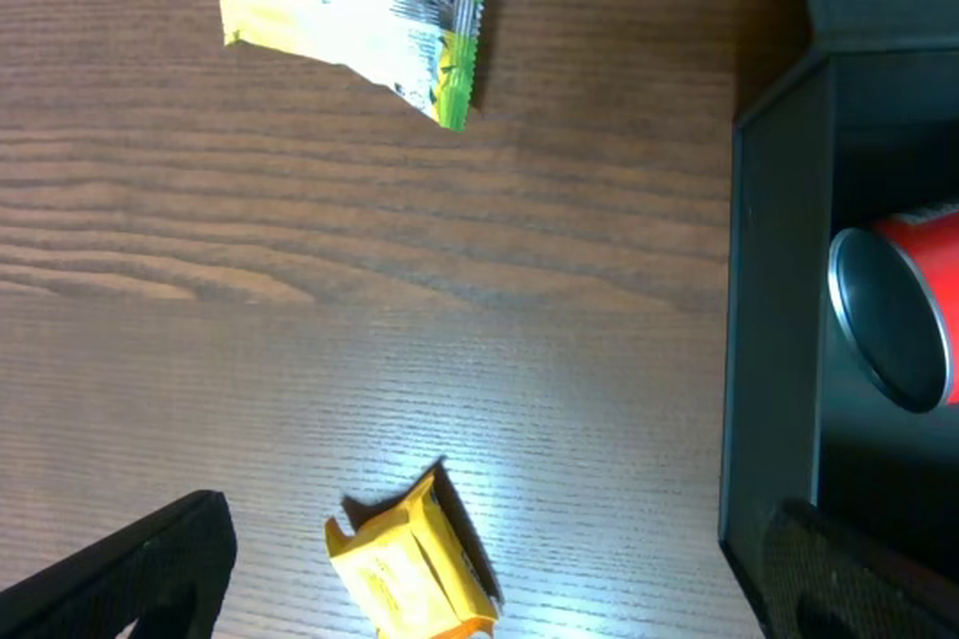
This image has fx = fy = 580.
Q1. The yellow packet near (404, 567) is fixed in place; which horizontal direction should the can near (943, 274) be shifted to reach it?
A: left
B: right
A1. A

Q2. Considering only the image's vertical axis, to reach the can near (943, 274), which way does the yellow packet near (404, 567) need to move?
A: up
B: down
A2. A

